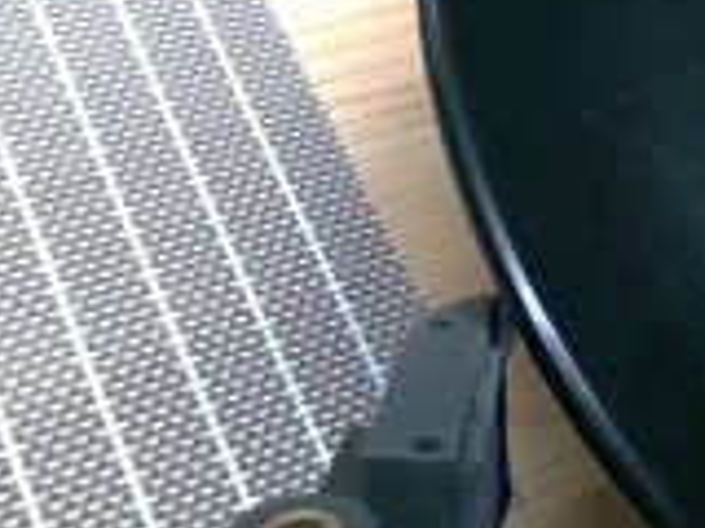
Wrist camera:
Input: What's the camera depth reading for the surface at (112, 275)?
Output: 155 millimetres
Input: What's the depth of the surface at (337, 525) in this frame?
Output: 71 millimetres
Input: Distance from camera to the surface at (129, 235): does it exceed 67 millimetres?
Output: yes
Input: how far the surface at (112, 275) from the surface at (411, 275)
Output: 46 millimetres
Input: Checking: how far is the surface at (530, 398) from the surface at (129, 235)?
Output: 68 millimetres
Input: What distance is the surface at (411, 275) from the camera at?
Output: 162 millimetres
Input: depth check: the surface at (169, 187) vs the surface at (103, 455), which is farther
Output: the surface at (169, 187)
